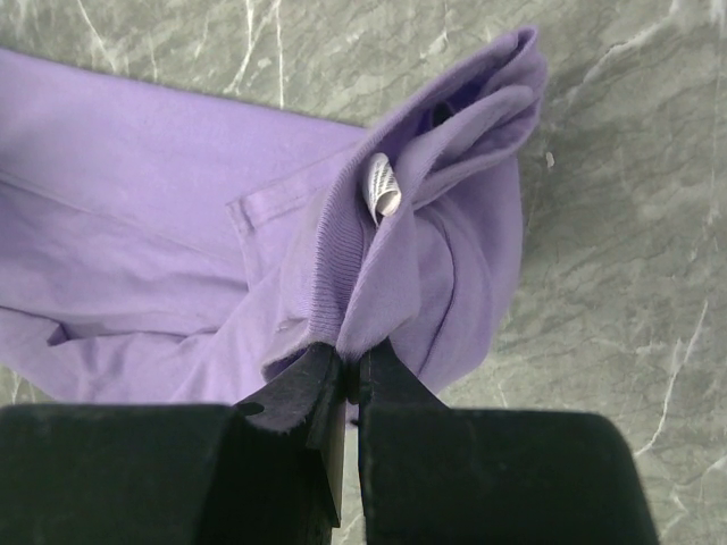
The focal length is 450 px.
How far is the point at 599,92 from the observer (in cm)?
21.0

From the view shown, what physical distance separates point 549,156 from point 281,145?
0.507ft

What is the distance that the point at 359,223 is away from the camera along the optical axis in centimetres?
13.8

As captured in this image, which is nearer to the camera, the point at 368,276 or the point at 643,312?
the point at 368,276

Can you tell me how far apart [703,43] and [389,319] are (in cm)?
19.2

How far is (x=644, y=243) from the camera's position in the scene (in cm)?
21.5

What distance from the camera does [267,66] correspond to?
26.7 centimetres

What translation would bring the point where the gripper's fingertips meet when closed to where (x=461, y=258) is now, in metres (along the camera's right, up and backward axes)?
(0.040, 0.023, -0.025)

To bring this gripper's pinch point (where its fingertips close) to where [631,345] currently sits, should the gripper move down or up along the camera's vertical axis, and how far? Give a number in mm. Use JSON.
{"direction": "down", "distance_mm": 20}

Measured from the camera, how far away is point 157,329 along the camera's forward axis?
0.33 m

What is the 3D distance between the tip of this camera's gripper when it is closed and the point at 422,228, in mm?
43

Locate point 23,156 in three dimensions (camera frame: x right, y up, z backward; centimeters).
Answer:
(-27.1, 8.8, -34.2)

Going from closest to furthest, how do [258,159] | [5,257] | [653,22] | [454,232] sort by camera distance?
1. [454,232]
2. [653,22]
3. [258,159]
4. [5,257]

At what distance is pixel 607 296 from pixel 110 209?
33.3 cm

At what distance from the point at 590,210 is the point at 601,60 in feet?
0.23

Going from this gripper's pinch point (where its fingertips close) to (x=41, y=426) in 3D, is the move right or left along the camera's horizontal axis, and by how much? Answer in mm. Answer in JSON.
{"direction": "left", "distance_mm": 19}

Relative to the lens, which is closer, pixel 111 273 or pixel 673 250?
pixel 673 250

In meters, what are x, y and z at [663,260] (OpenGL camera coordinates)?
(0.140, 0.005, -0.213)

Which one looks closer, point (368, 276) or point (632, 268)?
point (368, 276)

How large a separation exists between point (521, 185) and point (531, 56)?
2.64 inches

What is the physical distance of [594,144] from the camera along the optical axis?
215 millimetres

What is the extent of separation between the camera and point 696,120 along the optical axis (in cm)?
19.9

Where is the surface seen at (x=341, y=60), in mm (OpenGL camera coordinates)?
(-18, 118, -251)

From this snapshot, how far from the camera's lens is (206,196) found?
0.30 m

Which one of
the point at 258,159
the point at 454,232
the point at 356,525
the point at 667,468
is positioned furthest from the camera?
the point at 258,159

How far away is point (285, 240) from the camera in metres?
0.28

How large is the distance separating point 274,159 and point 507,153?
149 millimetres
